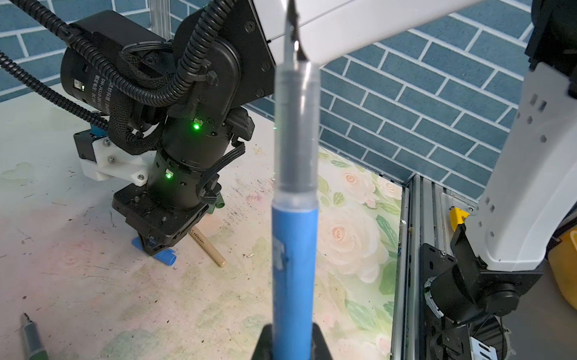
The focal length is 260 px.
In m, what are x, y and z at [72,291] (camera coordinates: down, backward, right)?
(0.112, -0.279, -0.234)

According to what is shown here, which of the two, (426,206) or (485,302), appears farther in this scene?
(426,206)

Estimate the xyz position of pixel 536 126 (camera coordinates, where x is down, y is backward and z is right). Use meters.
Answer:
(-0.041, -0.209, 0.204)

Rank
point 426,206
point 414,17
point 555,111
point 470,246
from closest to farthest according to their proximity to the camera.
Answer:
1. point 414,17
2. point 555,111
3. point 470,246
4. point 426,206

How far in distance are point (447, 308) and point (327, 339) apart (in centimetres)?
18.0

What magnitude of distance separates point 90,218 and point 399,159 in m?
0.595

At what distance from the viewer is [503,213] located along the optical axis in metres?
0.254

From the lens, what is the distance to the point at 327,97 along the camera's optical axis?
592 millimetres

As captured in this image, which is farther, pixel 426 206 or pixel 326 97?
pixel 326 97

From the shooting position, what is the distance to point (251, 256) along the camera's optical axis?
0.362 m

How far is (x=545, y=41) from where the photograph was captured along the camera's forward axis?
7.66 inches

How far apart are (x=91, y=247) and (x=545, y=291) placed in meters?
0.748

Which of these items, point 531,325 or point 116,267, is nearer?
point 116,267

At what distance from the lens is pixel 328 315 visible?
336 millimetres

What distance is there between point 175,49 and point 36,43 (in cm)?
44.8

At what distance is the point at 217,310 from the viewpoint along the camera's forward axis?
0.305 metres

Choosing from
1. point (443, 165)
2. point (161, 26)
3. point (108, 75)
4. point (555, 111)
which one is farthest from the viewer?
point (161, 26)

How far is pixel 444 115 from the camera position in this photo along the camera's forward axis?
1.707 feet

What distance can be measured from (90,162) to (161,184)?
3.60 inches

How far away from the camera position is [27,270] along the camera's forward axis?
0.280 meters

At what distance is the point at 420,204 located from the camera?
541 mm

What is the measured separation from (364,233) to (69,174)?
46.3 cm

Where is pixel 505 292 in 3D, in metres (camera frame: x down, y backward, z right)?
(0.120, -0.290, 0.248)
